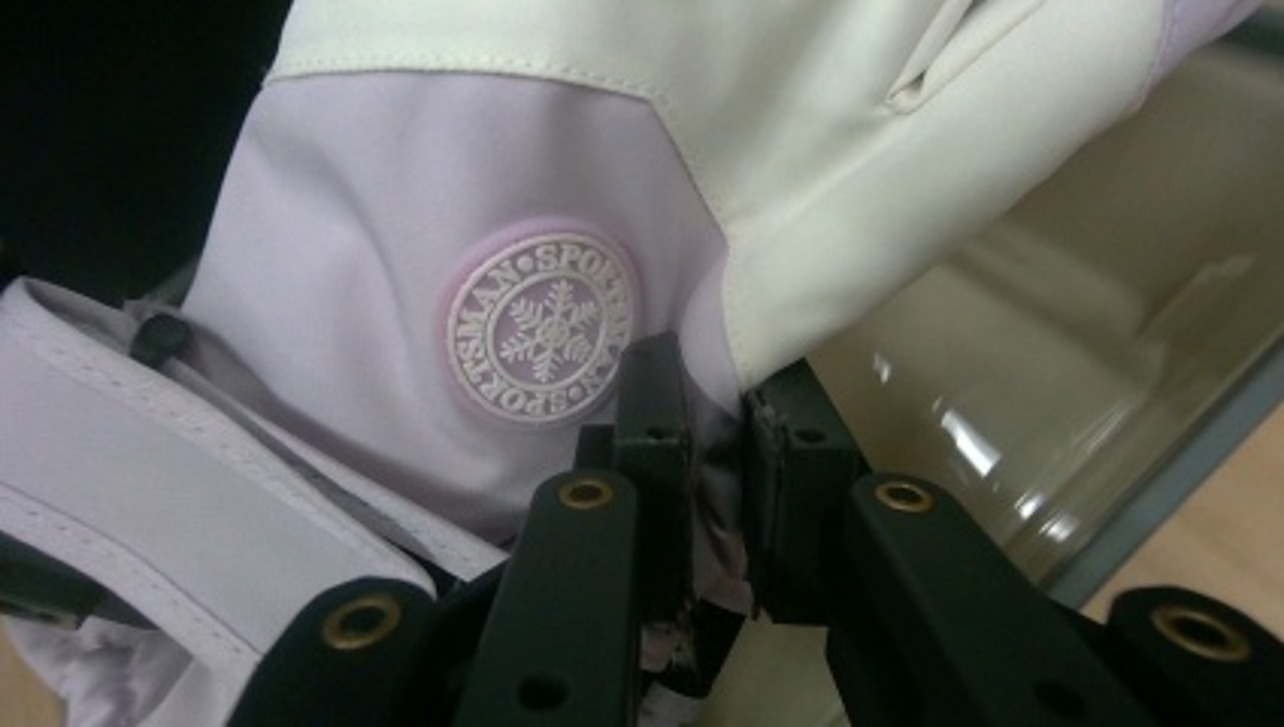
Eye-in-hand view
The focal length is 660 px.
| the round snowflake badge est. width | 2 cm |
